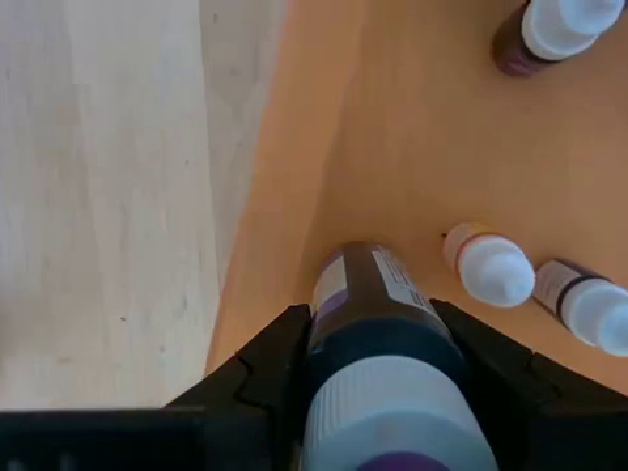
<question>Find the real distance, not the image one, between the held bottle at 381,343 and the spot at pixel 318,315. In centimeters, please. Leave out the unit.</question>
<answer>2</answer>
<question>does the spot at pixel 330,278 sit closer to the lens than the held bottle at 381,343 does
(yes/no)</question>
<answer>no</answer>
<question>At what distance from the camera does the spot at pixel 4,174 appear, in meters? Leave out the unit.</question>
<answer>0.16</answer>
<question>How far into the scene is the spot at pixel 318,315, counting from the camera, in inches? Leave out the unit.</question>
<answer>4</answer>
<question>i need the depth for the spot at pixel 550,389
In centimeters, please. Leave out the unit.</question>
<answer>6</answer>
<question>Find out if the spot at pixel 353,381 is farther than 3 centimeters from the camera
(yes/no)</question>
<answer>yes</answer>
